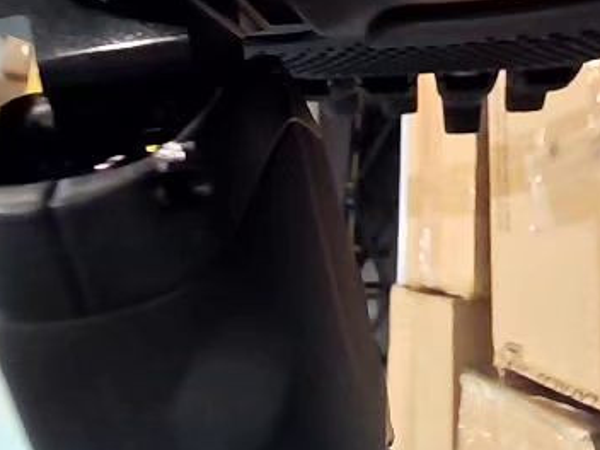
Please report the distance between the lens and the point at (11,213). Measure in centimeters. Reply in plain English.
Measured from the camera, the point at (11,213) is 5.2 cm away.

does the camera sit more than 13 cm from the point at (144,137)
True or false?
False.

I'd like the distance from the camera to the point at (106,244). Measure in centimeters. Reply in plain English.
From where the picture was taken, the point at (106,244) is about 5.3 cm away.

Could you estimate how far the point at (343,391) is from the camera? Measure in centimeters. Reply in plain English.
The camera is separated from the point at (343,391) by 7.7 cm.

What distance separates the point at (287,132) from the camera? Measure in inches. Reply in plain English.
The point at (287,132) has a depth from the camera of 2.7 in.

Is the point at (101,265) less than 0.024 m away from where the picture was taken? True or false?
False.

